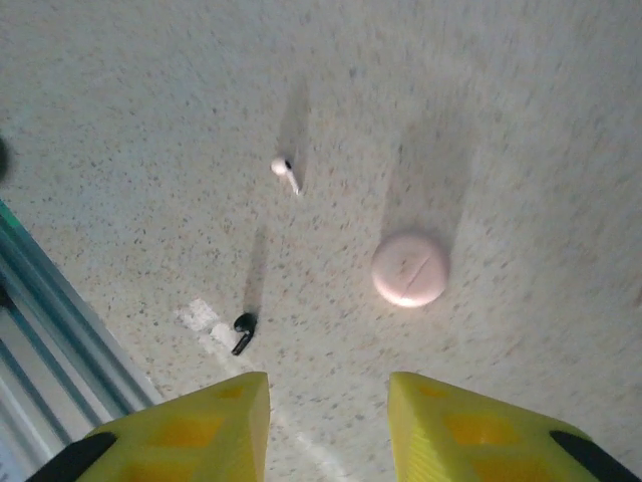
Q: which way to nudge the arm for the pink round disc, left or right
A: Right.
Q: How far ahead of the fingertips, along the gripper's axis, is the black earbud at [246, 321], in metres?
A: 0.158 metres.
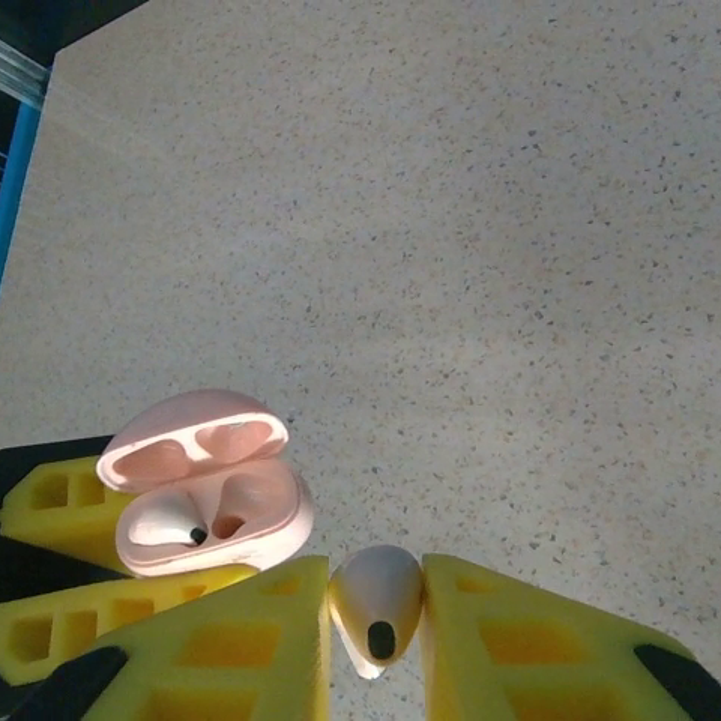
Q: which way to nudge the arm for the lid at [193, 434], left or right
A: Left.
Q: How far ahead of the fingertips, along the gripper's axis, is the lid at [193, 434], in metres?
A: 0.052 metres.
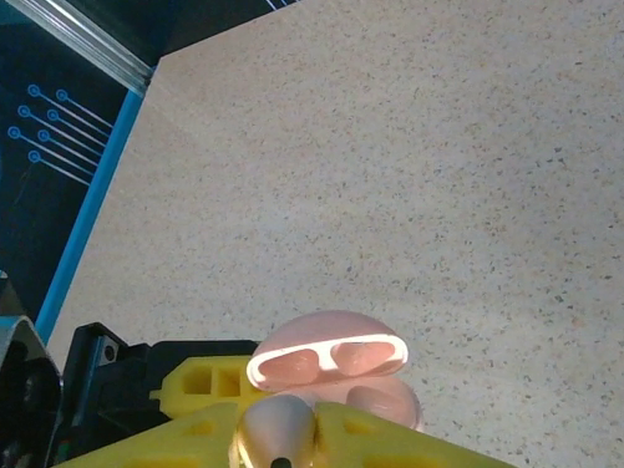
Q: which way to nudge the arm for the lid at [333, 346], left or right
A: Right.
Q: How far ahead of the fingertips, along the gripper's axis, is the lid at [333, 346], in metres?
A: 0.045 metres.
